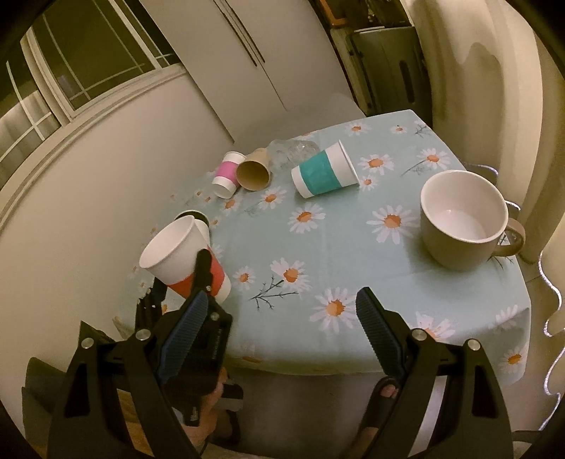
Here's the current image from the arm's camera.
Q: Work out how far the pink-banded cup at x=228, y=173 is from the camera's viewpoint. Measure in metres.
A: Close to 0.445 metres.
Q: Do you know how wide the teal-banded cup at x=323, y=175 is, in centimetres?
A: roughly 6.0 centimetres
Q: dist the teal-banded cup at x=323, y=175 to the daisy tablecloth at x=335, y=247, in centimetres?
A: The distance is about 10.7 centimetres.
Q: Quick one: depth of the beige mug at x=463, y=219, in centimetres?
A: Its depth is about 18.6 centimetres.
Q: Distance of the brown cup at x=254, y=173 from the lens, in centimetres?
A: The depth is 43.8 centimetres.
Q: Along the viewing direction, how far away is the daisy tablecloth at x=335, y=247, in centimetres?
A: Approximately 27.1 centimetres.
